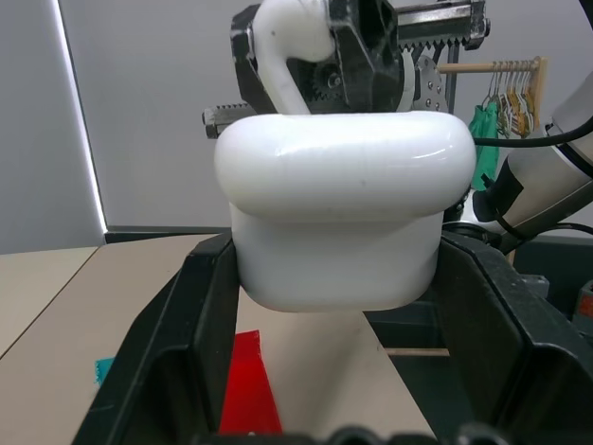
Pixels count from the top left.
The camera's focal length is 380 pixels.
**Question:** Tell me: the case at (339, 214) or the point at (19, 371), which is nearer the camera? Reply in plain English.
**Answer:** It's the case at (339, 214).

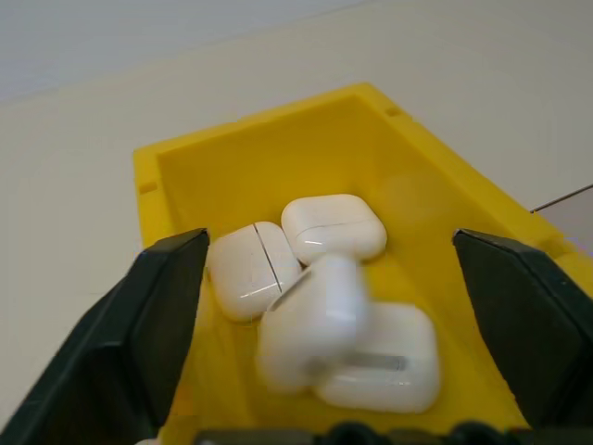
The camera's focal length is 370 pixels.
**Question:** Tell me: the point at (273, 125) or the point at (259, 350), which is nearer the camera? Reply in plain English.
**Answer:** It's the point at (259, 350).

